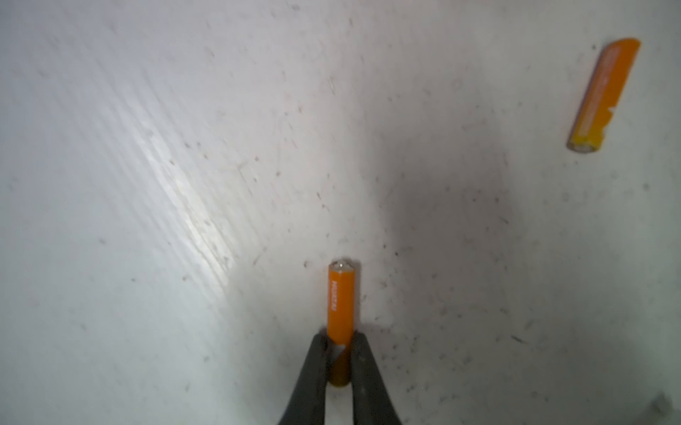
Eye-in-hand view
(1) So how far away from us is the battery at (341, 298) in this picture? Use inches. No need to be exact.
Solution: 4in
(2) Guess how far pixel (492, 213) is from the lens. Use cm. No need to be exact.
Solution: 10cm
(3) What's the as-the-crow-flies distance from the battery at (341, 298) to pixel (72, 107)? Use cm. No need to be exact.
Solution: 10cm
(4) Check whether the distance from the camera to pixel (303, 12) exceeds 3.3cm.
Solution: yes
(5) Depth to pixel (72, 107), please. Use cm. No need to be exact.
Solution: 7cm
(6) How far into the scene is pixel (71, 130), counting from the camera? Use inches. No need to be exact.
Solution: 3in
